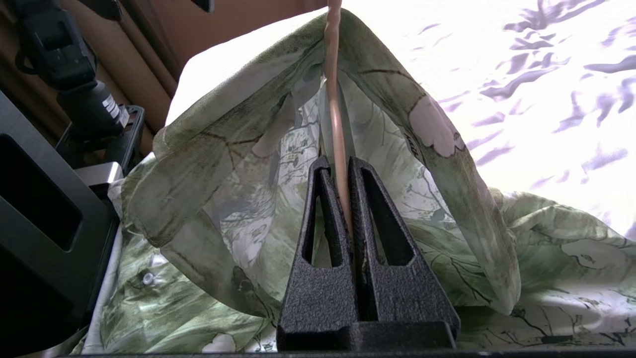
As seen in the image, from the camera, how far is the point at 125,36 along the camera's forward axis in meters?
1.21

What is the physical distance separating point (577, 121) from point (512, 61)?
157 mm

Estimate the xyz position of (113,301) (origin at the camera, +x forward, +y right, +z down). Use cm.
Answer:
(37.6, -24.3, 14.3)

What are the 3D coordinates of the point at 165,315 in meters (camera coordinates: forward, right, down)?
(0.314, -0.152, 0.134)

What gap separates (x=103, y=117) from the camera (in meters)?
0.61

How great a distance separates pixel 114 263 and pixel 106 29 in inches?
41.52

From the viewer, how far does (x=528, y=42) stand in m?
0.49

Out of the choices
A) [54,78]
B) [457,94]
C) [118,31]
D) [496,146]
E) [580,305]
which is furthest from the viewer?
[118,31]

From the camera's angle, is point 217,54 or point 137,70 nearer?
point 217,54

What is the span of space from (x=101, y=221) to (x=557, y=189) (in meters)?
0.56

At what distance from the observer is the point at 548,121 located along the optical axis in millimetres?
369

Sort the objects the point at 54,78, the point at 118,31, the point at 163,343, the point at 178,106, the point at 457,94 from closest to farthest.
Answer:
the point at 163,343 < the point at 457,94 < the point at 54,78 < the point at 178,106 < the point at 118,31

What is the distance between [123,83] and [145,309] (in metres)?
1.21

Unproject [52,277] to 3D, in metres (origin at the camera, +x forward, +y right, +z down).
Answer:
(0.345, -0.289, 0.105)

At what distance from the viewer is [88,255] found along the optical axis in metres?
0.41

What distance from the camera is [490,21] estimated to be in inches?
21.99

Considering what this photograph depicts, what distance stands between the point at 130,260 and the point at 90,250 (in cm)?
6.0

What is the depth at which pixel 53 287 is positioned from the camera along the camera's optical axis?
34.2 cm

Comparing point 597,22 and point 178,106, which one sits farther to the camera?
point 178,106

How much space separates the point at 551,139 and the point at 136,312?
18.95 inches

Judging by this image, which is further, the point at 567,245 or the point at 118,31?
the point at 118,31

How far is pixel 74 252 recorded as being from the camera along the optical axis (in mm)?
387

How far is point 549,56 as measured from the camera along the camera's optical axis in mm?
460
